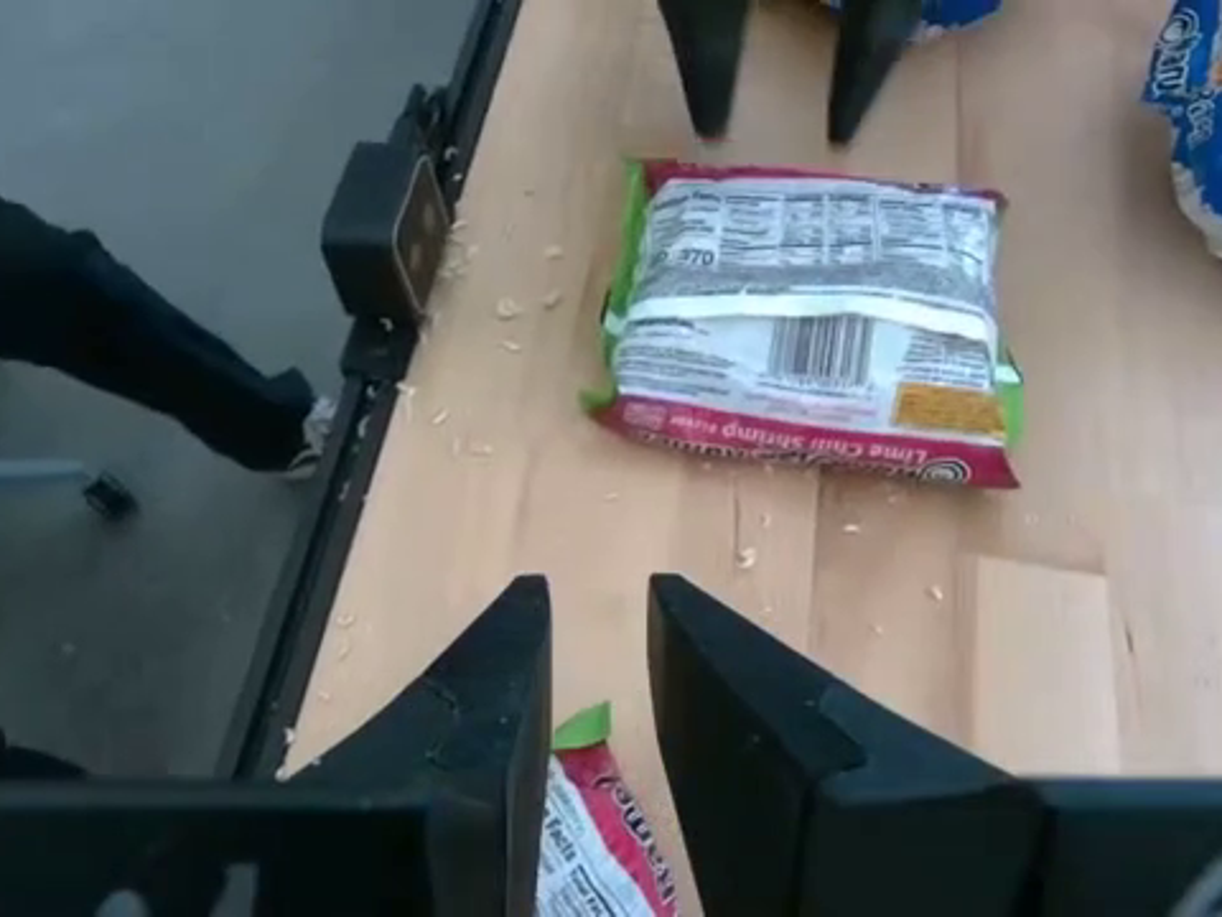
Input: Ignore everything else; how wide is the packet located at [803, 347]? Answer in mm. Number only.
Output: 126
